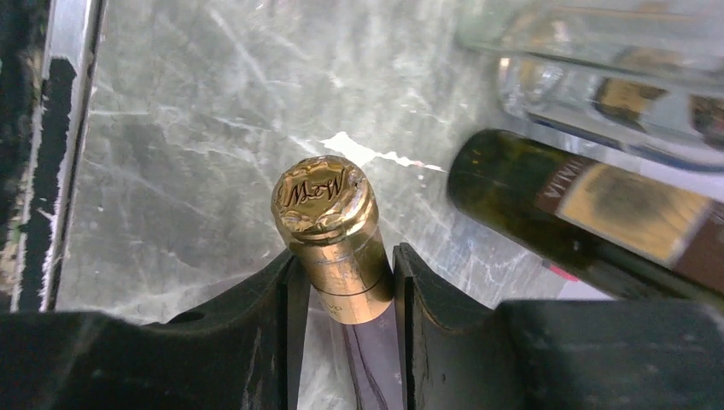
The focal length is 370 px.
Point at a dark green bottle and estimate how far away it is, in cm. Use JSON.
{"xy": [557, 200], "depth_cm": 22.4}
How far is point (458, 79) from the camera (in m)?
0.246
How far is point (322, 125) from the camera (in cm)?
19.5
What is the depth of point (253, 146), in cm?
17.6
